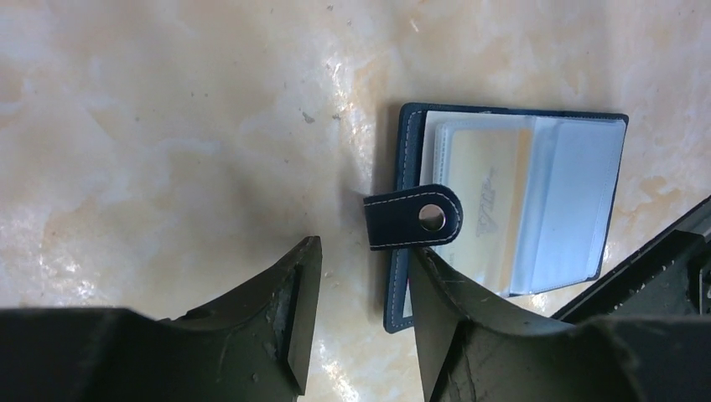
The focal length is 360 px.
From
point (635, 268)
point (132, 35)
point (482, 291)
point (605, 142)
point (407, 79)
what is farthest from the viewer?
point (635, 268)

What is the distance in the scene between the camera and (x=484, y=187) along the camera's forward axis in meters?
0.169

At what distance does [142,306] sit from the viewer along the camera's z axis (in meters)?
0.131

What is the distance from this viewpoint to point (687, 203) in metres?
0.266

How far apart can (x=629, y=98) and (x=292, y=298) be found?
0.744 ft

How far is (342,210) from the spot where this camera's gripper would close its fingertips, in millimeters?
18

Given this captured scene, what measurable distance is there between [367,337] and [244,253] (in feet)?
0.248

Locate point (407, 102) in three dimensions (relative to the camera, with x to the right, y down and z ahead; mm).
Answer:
(19, -42, 153)

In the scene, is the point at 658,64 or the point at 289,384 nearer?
the point at 289,384

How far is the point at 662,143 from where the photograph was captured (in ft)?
0.769

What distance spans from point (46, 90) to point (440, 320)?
0.127m

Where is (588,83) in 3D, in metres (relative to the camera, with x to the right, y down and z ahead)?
(0.122, -0.064, 0.193)

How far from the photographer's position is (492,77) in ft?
0.549

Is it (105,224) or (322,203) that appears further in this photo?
(322,203)

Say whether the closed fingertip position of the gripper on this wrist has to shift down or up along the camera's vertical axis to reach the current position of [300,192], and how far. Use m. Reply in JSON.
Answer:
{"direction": "up", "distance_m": 0.023}

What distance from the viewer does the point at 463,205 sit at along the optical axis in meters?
0.166

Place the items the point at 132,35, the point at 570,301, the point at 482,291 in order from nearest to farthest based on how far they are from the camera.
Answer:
the point at 482,291 → the point at 132,35 → the point at 570,301

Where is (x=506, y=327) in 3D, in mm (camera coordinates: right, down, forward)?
(25, 22, 63)

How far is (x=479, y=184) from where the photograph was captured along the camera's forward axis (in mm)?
168

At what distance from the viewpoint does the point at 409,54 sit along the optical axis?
148mm

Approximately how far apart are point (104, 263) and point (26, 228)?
0.024m

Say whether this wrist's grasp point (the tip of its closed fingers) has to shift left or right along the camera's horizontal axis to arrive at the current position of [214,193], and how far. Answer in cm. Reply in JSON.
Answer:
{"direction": "left", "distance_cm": 5.3}

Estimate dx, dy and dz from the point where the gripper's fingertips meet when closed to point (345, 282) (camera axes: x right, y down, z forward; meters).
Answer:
(-0.007, 0.017, 0.014)

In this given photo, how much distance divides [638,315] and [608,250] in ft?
0.264

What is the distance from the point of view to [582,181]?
0.650ft

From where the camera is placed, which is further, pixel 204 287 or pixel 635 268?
pixel 635 268

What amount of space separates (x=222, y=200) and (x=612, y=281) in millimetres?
270
